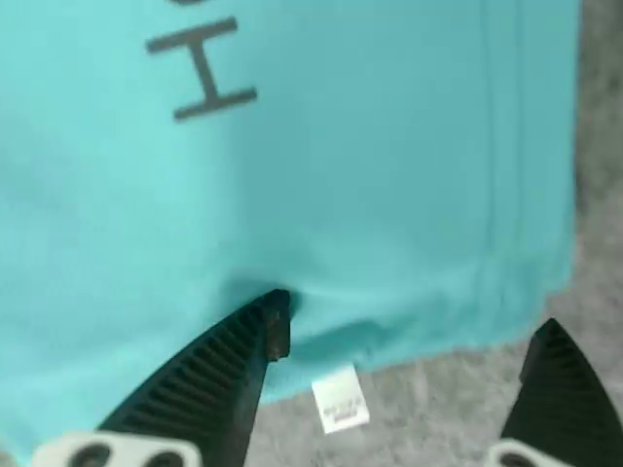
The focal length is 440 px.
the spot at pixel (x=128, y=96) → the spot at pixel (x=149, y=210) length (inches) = 1
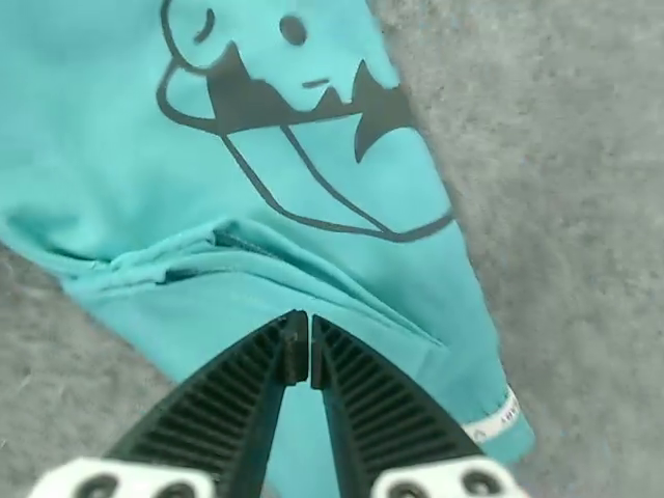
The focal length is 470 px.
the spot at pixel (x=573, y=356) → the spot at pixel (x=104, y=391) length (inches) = 8
